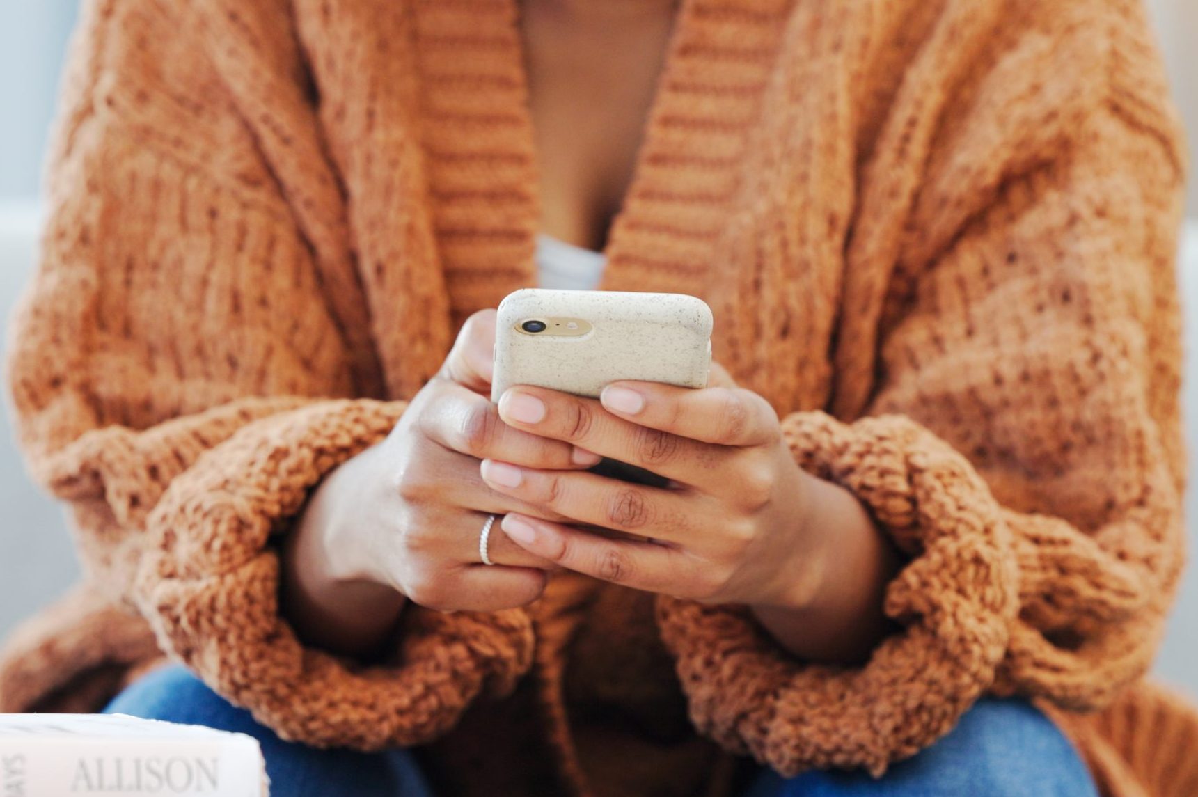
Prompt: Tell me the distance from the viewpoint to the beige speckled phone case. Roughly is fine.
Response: 55 cm.

